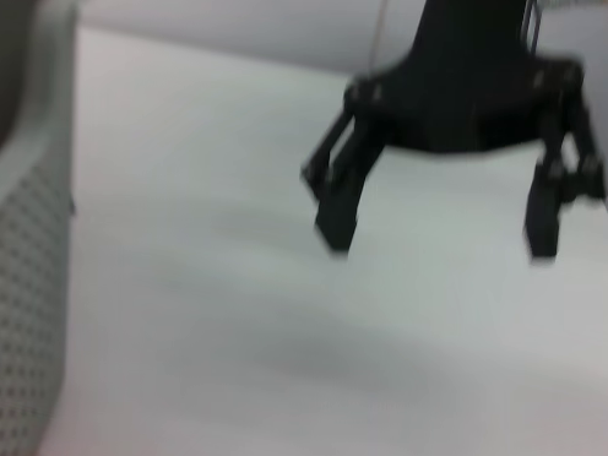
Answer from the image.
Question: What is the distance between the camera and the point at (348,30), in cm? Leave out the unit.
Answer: 75

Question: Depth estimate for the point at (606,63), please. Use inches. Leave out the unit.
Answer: 29

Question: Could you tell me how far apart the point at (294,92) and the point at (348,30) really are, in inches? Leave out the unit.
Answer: 5

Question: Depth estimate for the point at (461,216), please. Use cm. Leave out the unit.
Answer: 53

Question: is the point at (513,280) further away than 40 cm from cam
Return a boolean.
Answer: true

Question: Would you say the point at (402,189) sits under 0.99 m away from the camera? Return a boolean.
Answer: true

